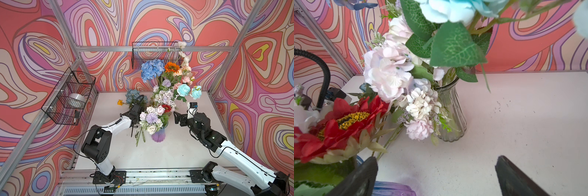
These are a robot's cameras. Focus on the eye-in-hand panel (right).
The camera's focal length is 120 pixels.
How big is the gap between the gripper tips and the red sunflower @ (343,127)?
around 3.9 in
